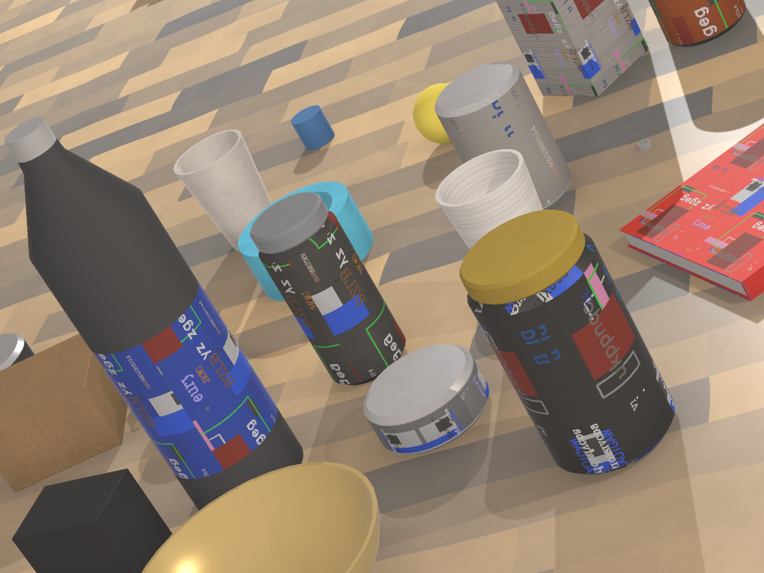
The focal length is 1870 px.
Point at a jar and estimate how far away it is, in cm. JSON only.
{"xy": [567, 342], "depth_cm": 111.3}
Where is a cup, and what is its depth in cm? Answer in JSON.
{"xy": [224, 182], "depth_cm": 165.7}
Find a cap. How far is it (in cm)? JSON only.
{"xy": [312, 127], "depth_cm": 180.9}
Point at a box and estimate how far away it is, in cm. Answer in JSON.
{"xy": [56, 412], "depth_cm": 149.0}
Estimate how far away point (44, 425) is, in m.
1.50
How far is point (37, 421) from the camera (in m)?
1.49
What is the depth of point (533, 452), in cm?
122.4
